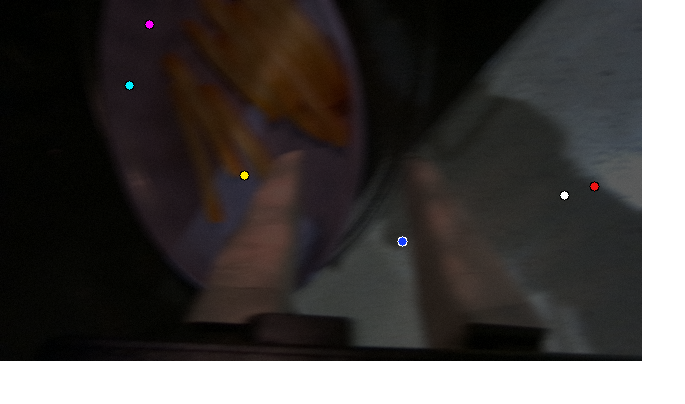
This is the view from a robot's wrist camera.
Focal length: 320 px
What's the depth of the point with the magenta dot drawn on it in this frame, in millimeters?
158 millimeters.

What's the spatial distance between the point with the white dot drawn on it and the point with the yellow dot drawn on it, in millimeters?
157 millimeters.

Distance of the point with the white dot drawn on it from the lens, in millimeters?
154 millimeters.

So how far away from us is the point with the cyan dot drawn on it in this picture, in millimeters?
168 millimeters.

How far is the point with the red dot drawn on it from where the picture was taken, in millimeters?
148 millimeters.

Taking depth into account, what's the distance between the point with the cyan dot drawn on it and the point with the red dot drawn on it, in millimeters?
234 millimeters.

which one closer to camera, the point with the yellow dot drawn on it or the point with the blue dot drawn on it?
The point with the yellow dot drawn on it.

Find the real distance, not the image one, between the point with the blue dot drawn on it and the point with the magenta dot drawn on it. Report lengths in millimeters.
189 millimeters.

